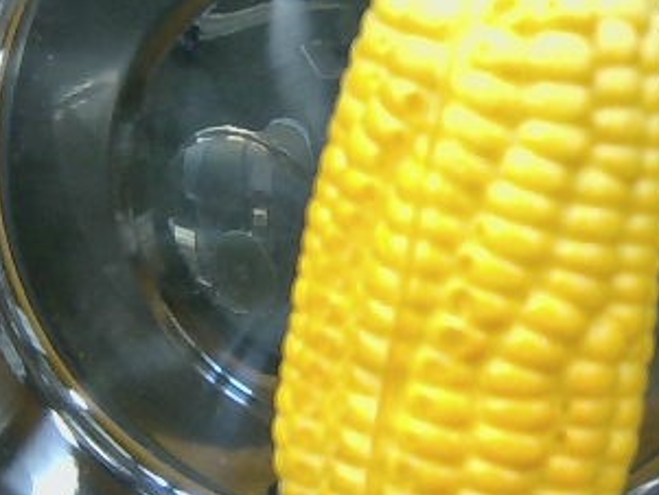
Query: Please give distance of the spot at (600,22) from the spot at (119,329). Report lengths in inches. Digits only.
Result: 7.1
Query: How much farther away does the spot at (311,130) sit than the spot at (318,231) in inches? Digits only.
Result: 4.6
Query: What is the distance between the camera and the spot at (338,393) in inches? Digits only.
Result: 4.9
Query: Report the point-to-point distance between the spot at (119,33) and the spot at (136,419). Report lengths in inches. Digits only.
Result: 3.8
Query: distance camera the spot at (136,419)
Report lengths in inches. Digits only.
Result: 10.2
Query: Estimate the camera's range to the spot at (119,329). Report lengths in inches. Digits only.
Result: 10.1
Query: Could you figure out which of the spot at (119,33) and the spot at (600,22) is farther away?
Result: spot at (119,33)
